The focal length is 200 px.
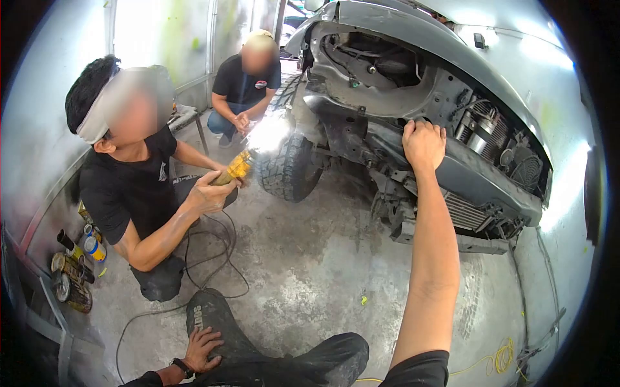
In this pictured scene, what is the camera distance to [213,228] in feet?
3.266

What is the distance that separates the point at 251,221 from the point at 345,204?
23.75 inches

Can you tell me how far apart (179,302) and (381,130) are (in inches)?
39.96

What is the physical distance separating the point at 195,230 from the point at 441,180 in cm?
108.5

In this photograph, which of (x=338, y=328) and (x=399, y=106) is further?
(x=338, y=328)

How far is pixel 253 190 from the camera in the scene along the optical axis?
122.9 centimetres

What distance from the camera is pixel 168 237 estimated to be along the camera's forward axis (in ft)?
1.376

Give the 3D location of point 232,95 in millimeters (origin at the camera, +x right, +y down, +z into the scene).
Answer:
(-460, -721, 1250)

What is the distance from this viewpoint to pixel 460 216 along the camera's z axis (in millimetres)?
458

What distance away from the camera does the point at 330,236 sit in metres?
1.095

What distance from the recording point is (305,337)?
2.229 ft

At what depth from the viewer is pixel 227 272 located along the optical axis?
846 millimetres

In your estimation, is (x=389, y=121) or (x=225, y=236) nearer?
(x=389, y=121)

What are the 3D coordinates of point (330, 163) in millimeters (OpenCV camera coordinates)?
(197, -178, 1091)

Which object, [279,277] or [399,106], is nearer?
[399,106]

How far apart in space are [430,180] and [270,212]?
0.959m

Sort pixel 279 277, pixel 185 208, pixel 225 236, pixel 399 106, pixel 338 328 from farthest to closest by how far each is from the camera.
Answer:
pixel 225 236
pixel 279 277
pixel 338 328
pixel 399 106
pixel 185 208

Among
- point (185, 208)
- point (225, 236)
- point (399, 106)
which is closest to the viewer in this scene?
point (185, 208)

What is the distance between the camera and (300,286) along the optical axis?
85.6cm

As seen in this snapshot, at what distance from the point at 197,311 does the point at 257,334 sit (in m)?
0.317

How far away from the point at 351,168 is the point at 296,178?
0.357 metres

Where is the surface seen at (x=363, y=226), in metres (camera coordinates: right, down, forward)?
(0.419, 0.191, 1.159)

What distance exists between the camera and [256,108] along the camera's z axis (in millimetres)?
1110
